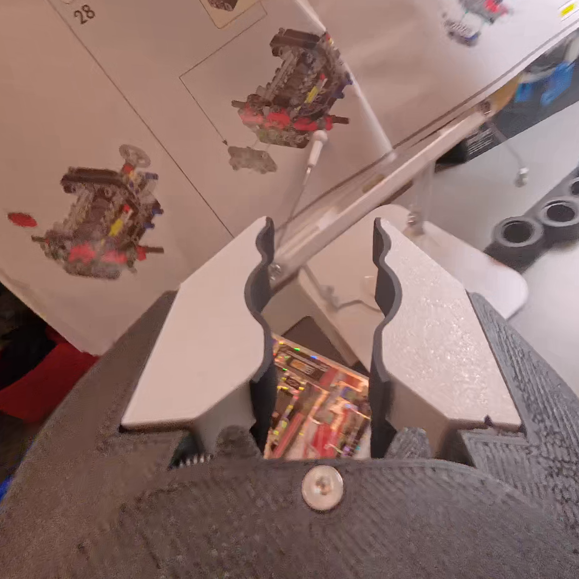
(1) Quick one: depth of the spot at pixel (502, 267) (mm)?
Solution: Around 316 mm.
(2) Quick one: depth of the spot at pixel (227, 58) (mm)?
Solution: Around 191 mm.
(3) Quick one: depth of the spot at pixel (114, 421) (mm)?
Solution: Around 69 mm.
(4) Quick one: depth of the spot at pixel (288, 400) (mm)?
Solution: Around 360 mm.
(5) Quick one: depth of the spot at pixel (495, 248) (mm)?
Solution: Around 335 mm.
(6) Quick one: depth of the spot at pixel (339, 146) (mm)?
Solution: Around 213 mm.
